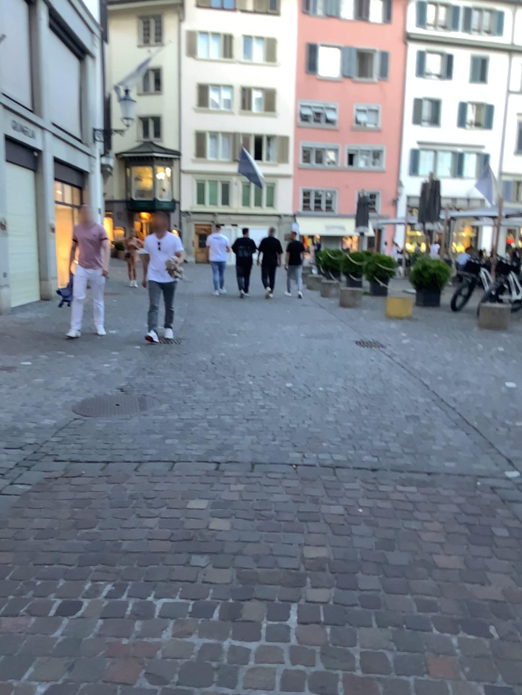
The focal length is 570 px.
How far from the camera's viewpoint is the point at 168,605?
2053 mm

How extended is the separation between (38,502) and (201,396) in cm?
207

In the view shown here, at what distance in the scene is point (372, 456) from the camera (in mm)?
3566

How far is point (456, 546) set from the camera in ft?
8.16

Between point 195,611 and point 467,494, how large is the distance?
5.45 ft

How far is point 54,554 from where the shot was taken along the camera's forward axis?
2428 millimetres

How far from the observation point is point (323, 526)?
2.64 m

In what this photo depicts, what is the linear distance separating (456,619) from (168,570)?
1085mm

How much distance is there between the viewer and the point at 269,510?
280 cm

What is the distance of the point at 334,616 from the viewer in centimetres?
200

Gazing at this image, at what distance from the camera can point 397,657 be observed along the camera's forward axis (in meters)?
1.81

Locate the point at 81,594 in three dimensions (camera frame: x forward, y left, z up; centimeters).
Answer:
(213, 66, -95)

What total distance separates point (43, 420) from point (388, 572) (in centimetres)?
294

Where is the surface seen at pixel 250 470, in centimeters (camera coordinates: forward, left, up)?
(333, 6, -75)

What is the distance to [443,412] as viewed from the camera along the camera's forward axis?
4496 millimetres

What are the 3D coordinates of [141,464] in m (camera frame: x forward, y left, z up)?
(3.41, 0.71, -0.74)
